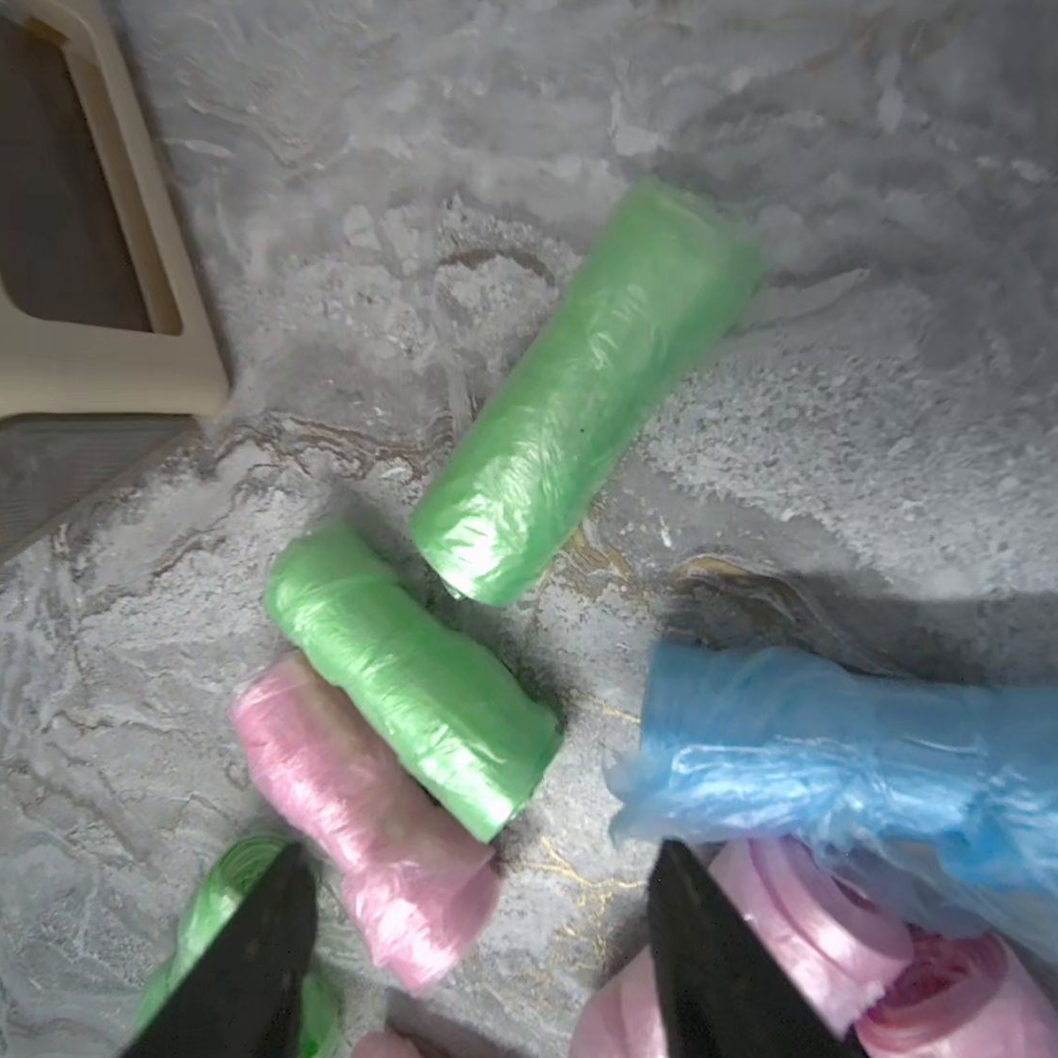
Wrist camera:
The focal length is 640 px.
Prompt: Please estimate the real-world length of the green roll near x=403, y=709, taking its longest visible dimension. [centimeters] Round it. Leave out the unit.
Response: 10

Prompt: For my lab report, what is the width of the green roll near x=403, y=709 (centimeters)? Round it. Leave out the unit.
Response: 4

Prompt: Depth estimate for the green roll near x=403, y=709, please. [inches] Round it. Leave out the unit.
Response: 7

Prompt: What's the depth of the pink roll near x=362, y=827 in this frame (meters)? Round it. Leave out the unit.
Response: 0.20

